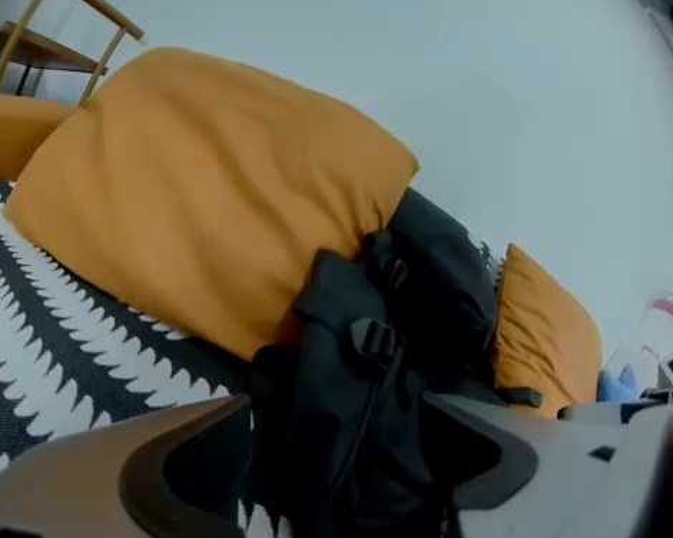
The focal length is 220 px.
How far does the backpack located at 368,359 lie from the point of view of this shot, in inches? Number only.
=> 5.6
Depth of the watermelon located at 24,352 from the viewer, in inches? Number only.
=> not in the image
